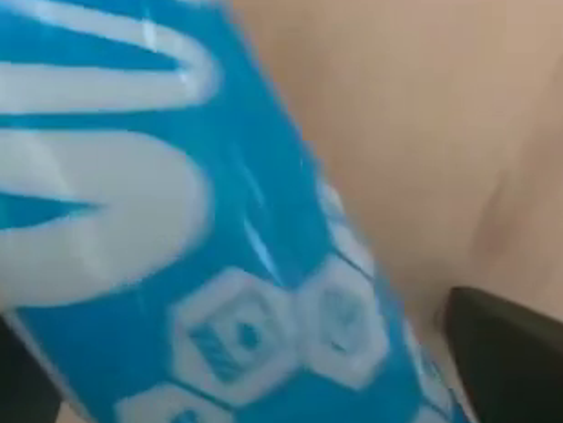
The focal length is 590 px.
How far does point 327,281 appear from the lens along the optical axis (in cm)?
7.6

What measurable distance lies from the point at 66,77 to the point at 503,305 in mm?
77

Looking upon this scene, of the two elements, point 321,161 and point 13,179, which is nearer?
point 13,179

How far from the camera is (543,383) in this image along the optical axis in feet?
0.282

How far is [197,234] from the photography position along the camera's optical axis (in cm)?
6.9

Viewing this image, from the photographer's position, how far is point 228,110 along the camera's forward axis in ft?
0.232

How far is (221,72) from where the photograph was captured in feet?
0.233

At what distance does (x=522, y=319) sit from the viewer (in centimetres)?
9.4

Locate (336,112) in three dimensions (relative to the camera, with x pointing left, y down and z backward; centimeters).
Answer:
(-0.9, -1.8, -10.9)

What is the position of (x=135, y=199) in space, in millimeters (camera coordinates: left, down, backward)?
(17, -1, -67)

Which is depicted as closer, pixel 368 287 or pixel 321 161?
pixel 368 287

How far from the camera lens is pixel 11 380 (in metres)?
0.075

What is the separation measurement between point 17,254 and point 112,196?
0.013 meters

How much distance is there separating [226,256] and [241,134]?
0.049 ft

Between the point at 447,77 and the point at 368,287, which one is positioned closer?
the point at 368,287

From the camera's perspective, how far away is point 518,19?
0.357 feet

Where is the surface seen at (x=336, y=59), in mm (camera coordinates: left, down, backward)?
(-9, -27, -107)

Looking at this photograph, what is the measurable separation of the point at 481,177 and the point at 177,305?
69 millimetres

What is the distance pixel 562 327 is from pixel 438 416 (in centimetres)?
2.3

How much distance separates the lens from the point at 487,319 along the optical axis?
0.098 metres

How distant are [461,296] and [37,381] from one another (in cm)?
7.2
